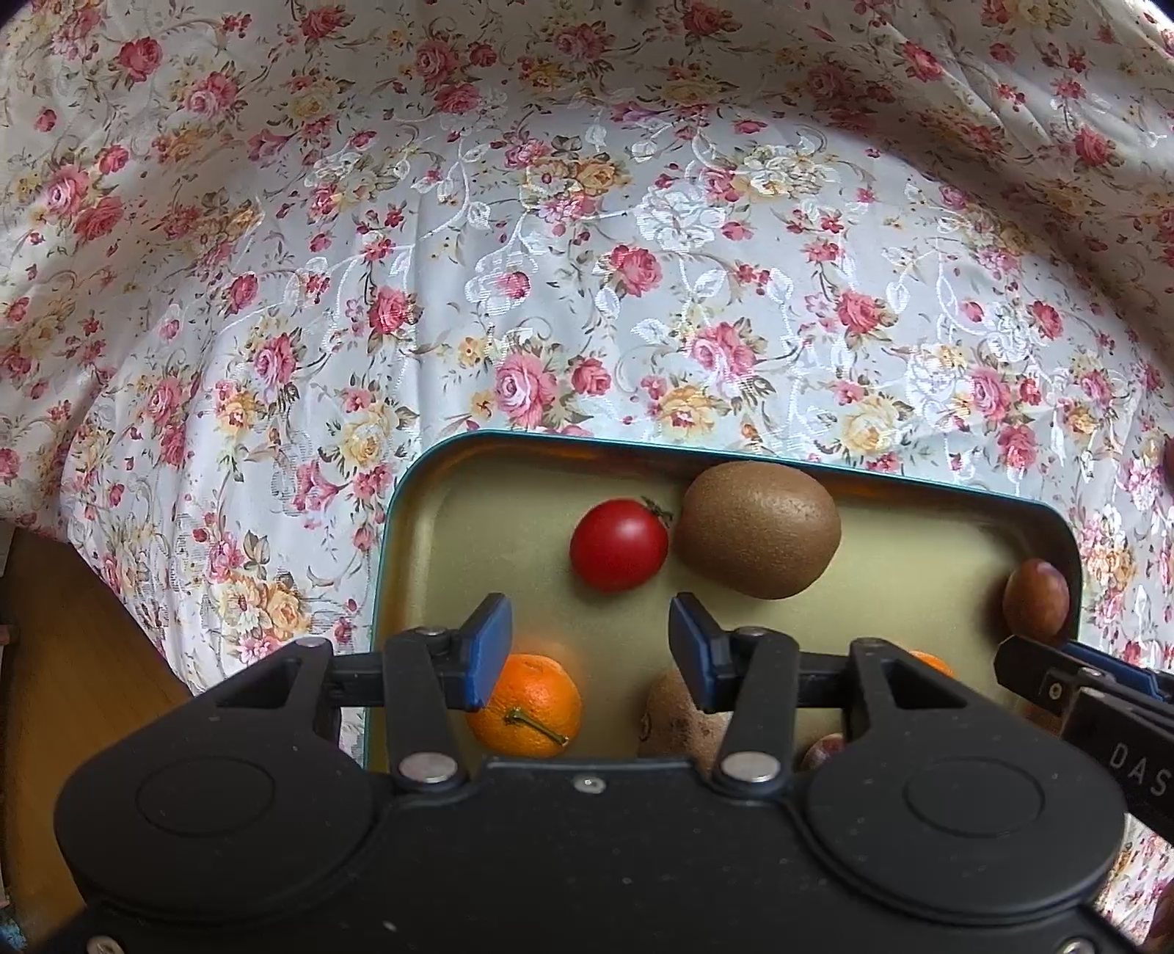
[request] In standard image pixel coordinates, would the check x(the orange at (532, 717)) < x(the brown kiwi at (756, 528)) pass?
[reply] yes
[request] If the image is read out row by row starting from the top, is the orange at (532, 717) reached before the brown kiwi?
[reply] no
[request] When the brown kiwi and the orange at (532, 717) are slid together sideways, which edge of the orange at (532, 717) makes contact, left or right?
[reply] right
